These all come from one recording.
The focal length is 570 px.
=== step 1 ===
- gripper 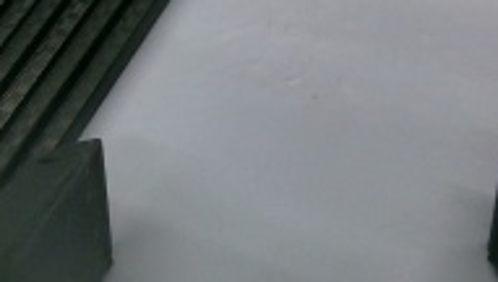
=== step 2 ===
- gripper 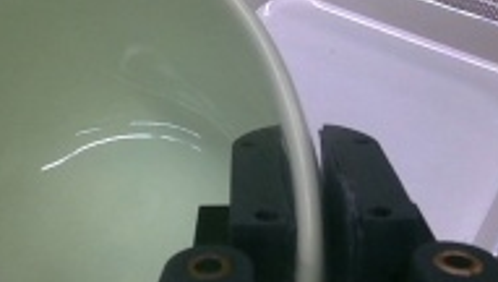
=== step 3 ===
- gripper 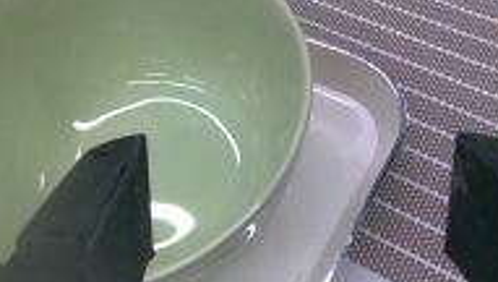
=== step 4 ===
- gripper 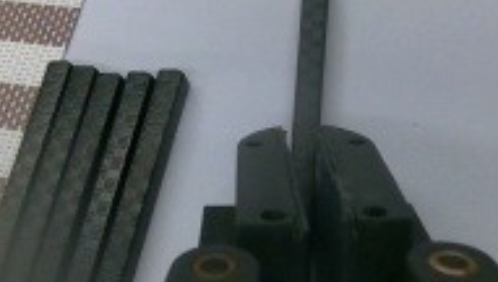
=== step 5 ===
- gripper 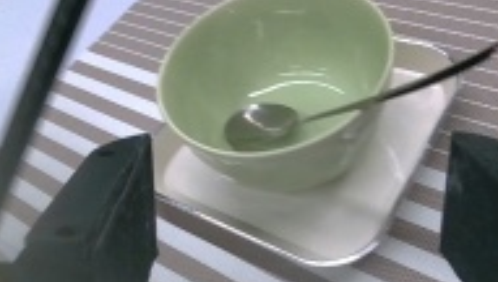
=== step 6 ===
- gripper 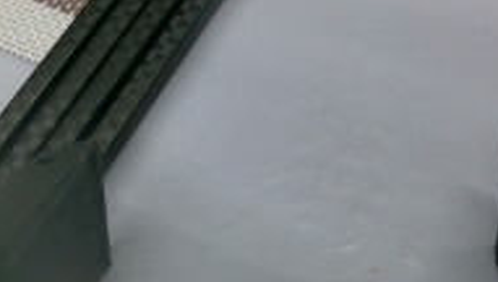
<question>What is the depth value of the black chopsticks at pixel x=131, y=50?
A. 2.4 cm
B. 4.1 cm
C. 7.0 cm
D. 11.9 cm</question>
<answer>D</answer>
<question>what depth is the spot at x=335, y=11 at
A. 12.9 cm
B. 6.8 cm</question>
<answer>A</answer>
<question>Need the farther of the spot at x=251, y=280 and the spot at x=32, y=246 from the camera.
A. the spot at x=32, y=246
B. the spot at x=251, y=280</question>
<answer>B</answer>
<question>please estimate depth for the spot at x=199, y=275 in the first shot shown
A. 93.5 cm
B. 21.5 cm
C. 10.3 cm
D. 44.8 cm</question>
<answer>C</answer>
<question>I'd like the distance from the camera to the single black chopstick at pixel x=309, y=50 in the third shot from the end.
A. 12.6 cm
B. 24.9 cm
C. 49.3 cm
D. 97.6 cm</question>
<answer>A</answer>
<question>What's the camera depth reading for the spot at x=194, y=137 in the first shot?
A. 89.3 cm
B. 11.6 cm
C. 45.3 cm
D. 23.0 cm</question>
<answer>B</answer>
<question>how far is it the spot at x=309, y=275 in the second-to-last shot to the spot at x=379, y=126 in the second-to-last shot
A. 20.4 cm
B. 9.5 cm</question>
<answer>B</answer>
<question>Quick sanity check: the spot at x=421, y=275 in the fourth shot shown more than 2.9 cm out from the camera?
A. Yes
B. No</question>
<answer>A</answer>
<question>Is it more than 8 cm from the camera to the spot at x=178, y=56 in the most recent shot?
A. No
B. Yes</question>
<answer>B</answer>
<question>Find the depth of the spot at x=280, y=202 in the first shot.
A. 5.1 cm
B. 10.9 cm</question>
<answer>B</answer>
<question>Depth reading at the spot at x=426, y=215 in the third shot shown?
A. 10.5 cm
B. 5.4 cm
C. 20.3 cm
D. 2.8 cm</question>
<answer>C</answer>
